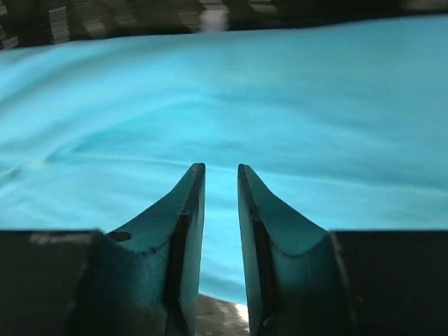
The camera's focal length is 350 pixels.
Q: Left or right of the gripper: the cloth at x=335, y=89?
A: right
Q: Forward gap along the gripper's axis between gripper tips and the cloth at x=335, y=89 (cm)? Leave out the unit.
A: 4.3
